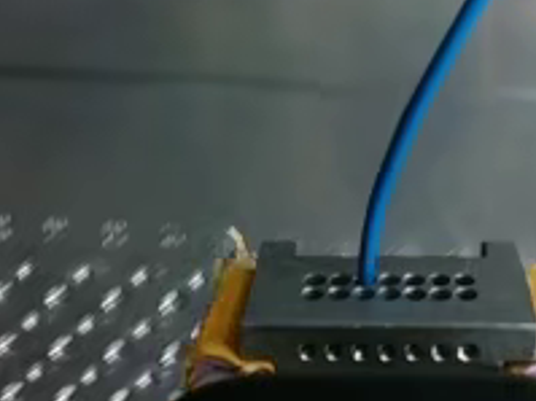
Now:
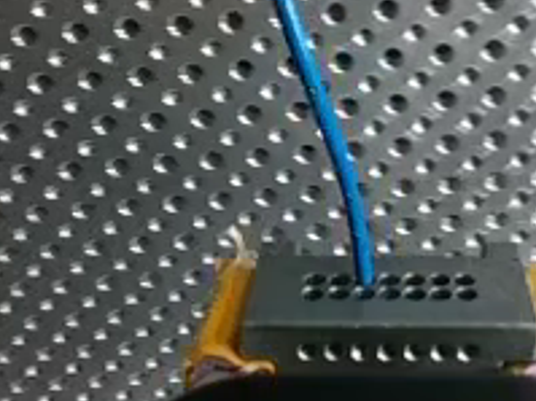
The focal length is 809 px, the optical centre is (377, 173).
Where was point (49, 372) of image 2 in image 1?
out of view
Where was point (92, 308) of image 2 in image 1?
out of view
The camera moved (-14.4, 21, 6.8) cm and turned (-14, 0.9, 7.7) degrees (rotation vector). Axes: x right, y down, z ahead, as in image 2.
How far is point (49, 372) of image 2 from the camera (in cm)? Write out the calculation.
In image 1: out of view, so can't triangulate
Depth by eye ≈ 40.3 cm
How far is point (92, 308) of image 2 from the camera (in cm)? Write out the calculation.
In image 1: out of view, so can't triangulate
Depth by eye ≈ 38.3 cm
